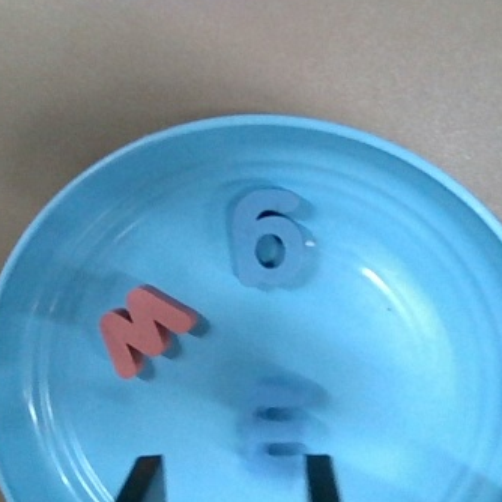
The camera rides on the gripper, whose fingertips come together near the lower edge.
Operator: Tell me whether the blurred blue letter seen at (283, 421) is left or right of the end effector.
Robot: Hmm, right.
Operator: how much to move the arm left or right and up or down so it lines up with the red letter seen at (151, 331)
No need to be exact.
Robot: You'd go 3 cm left and 3 cm up.
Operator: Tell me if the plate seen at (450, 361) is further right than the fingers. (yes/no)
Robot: Yes
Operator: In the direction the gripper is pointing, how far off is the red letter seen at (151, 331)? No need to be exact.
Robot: I'd say 5 cm.
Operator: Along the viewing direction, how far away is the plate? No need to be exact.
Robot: The camera is 20 cm from the plate.
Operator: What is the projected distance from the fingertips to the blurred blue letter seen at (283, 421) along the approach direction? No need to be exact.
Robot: The blurred blue letter seen at (283, 421) is 5 cm ahead.
